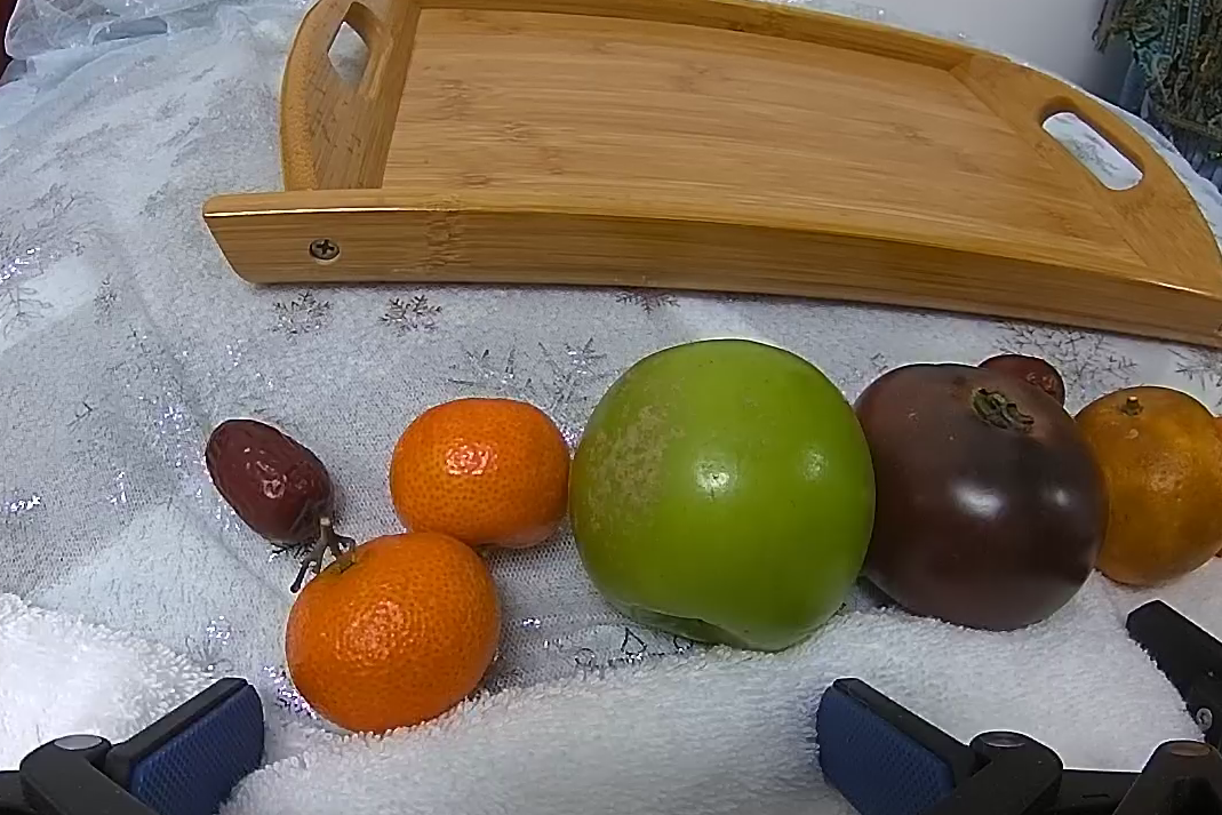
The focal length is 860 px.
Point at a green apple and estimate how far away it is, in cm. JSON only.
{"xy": [724, 473], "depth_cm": 13.7}
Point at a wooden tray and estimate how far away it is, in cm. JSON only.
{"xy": [521, 128], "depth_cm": 28.5}
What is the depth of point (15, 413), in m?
0.192
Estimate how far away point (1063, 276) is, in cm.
23.1
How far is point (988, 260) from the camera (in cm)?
22.6
